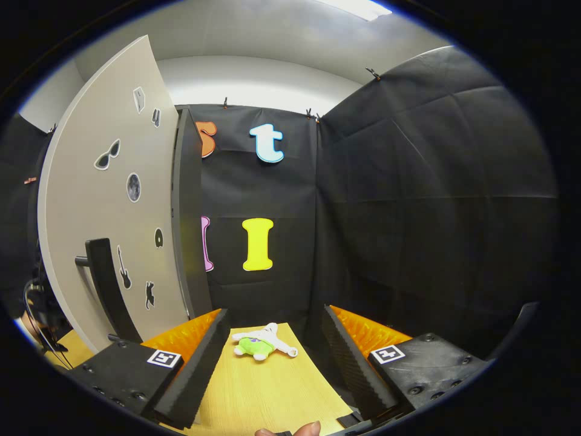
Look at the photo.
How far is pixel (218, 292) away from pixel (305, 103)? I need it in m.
1.483 meters
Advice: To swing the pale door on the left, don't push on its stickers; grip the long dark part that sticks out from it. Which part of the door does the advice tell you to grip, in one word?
Handle
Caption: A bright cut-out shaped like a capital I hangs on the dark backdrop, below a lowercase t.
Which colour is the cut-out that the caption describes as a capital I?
Yellow
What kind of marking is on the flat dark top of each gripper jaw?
Each one has a square black-and-white tag marker.
